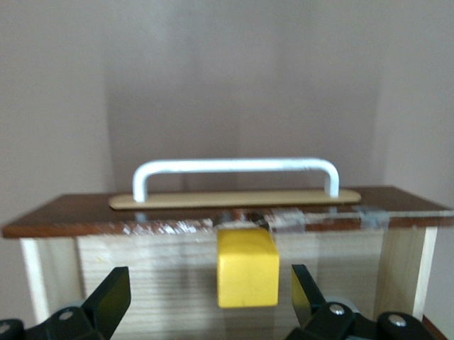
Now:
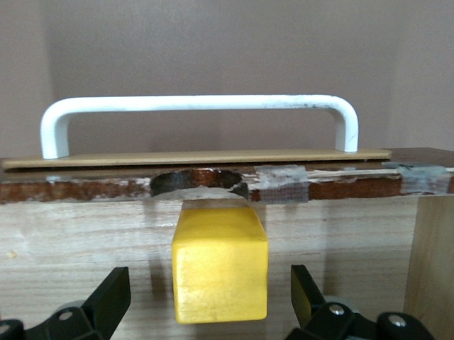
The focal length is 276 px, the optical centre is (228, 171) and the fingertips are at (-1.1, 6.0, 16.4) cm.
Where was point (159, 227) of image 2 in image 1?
[201, 241]
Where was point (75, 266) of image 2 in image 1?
[140, 268]
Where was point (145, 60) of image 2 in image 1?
[182, 108]
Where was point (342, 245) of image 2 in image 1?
[330, 255]
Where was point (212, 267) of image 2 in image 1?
[243, 271]
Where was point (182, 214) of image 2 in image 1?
[219, 233]
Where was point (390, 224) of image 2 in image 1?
[364, 240]
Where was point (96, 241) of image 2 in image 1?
[156, 251]
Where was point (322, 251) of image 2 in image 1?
[315, 259]
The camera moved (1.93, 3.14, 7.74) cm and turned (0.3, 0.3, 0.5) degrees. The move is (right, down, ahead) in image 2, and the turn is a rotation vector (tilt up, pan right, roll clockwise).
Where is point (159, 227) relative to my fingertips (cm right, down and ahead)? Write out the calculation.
Match in image 1: (201, 241)
Lens distortion: small
Corrected for the turn = (201, 241) rotated by (-0.3, -0.3, -0.5) degrees = (200, 243)
Disparity in x = 200 - 159 = 41 px
Pixels from centre = 200 - 228 = -28 px
Depth = (focal length · move right - pixels from centre · move ahead) / disparity = (276 · 1.93 - (-28) · 7.74) / 41 = (532.68 - (-216.72)) / 41 = 749.4 / 41 = 18.3 cm
Right of the camera = (x - centre x) · depth / focal length = (159 - 228) · 18.3 / 276 = -4.6 cm
Down from the camera = (y - centre y) · depth / focal length = (227 - 171) · 18.3 / 276 = 3.7 cm
From the fingertips = (right, down, depth) - fingertips = (-4.6, 3.7, 18.3) - (-1.1, 6.0, 16.4) = (-3.5, -2.3, 1.9) cm
Is that point where the fingertips would close? no
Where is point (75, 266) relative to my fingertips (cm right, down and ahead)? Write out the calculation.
Match in image 1: (140, 268)
Lens distortion: small
Corrected for the turn = (140, 268) rotated by (-0.3, -0.3, -0.5) degrees = (139, 271)
Disparity in x = 139 - 75 = 64 px
Pixels from centre = 139 - 228 = -89 px
Depth = (focal length · move right - pixels from centre · move ahead) / disparity = (276 · 1.93 - (-89) · 7.74) / 64 = (532.68 - (-688.86)) / 64 = 1221.54 / 64 = 19.1 cm
Right of the camera ≈ -10.8 cm
Down from the camera ≈ 6.7 cm
From the fingertips = (right, down, depth) - fingertips = (-10.8, 6.7, 19.1) - (-1.1, 6.0, 16.4) = (-9.7, 0.7, 2.7) cm
Is that point where the fingertips would close? no
